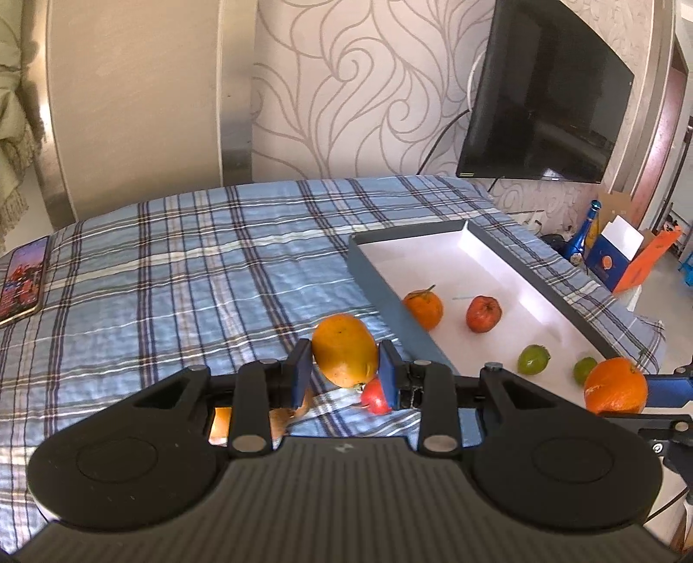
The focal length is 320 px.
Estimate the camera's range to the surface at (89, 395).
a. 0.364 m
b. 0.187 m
b. 0.187 m
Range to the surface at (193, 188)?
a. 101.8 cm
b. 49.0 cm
b. 49.0 cm
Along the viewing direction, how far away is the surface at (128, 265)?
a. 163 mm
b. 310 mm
b. 310 mm
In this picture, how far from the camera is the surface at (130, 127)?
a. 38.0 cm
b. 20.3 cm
a. 38.0 cm
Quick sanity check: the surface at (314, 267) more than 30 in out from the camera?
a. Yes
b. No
b. No
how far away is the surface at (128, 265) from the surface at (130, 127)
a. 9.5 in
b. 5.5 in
a. 9.5 in
